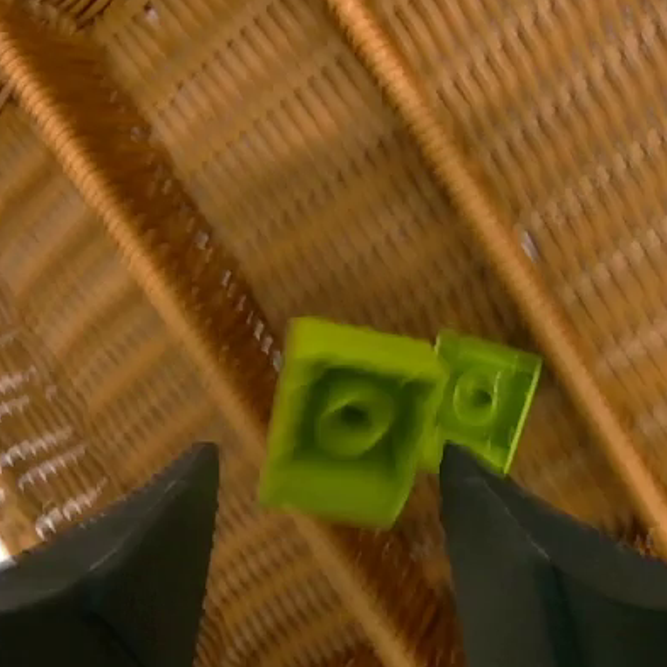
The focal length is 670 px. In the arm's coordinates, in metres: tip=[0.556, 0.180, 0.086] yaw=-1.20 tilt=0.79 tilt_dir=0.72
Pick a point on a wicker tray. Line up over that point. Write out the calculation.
Wicker tray: pixel (84, 165)
Where the gripper would land: (366, 426)
Error right in the image ≈ -0.084 m
Error up in the image ≈ 0.072 m
Image right, in the arm's axes = (cos(yaw), sin(yaw)) = (cos(-1.20), sin(-1.20)) = (0.362, -0.932)
Image up, in the arm's axes = (-sin(yaw), cos(yaw)) = (0.932, 0.362)
Move = error right × image right + error up × image up = -0.084 × (0.362, -0.932) + 0.072 × (0.932, 0.362) = (0.037, 0.104) m
Goal = tip + move = (0.556, 0.180) + (0.037, 0.104) = (0.593, 0.284) m
Length of the move = √(0.037² + 0.104²) = 0.110 m
Lined up before moving (within 0.02 m)? 0.110 ≥ 0.02, so no
